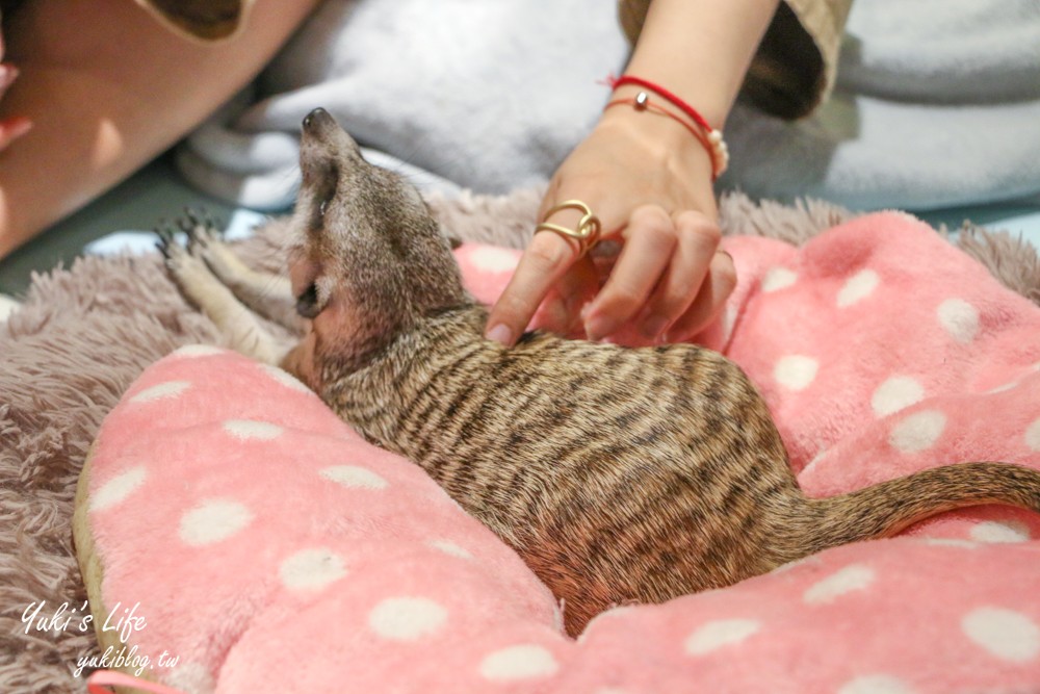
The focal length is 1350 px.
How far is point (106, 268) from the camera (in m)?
0.612
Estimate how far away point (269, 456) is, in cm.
46.5
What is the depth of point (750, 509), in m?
0.467
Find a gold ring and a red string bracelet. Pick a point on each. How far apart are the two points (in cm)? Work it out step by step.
Gold ring: pixel (577, 233), depth ≈ 53.3 cm
Red string bracelet: pixel (701, 122), depth ≈ 61.2 cm
Offset in the image plane ≈ 8.2 cm
Depth offset = 61.2 - 53.3 = 7.9 cm
Straight-line distance = √(offset in the image plane² + depth offset²) = √(8.2² + 7.9²) = 11.4 cm
